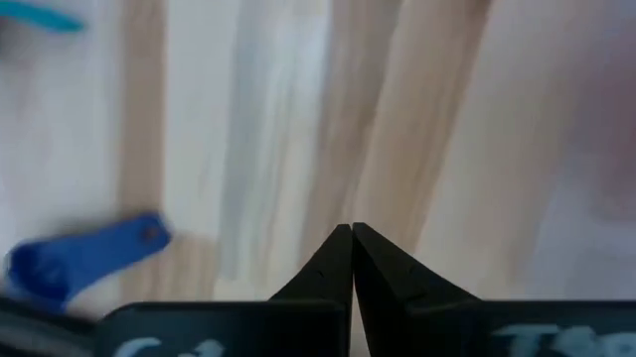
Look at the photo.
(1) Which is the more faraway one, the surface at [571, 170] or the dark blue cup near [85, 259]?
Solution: The dark blue cup near [85, 259].
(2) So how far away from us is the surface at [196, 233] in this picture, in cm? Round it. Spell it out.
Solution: Twenty-three centimetres.
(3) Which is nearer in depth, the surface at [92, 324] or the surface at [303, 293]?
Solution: The surface at [303, 293].
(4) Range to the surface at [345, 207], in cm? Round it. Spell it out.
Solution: Twenty-one centimetres.
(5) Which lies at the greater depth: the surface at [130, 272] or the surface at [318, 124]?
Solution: The surface at [130, 272].
